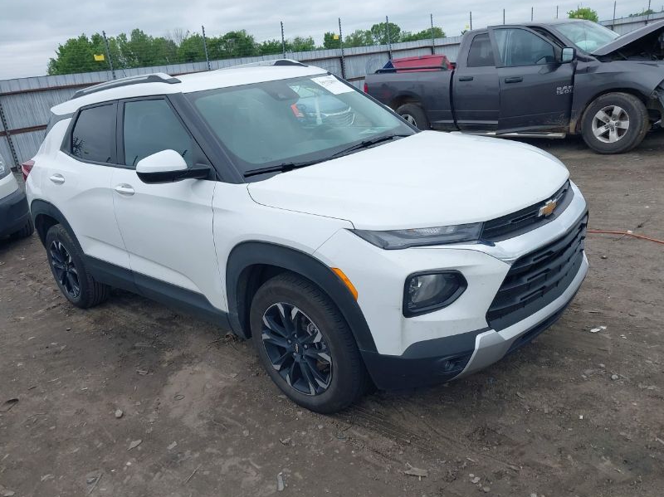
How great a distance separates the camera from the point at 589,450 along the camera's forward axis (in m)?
2.67

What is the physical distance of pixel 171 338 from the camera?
4.30 m

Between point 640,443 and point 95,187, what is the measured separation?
145 inches

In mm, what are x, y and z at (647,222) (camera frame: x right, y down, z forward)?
(3025, -246, 5465)

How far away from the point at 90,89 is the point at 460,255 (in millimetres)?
3420

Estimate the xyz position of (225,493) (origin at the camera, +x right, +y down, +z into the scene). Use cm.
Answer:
(-50, 115, 267)

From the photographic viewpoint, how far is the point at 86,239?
4.39m

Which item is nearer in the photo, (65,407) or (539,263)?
(539,263)

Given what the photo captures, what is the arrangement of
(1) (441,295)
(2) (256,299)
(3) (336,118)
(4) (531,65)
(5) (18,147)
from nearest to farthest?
(1) (441,295)
(2) (256,299)
(3) (336,118)
(4) (531,65)
(5) (18,147)

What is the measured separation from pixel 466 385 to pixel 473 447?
1.74 feet

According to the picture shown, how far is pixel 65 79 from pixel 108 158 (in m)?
11.2

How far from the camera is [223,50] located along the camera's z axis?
55.1 feet

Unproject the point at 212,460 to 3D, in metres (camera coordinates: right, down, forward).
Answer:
(-0.61, 1.08, 2.90)

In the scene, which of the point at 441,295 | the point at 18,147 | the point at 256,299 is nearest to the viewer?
the point at 441,295

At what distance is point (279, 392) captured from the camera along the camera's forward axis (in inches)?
134

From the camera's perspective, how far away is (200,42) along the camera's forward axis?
16292 mm

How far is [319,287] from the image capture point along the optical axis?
2770 millimetres

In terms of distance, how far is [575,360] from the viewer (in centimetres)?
337

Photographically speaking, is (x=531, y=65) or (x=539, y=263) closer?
(x=539, y=263)

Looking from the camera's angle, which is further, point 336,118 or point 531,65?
point 531,65

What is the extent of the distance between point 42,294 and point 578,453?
196 inches

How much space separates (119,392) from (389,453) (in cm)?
184

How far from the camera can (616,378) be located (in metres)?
3.17
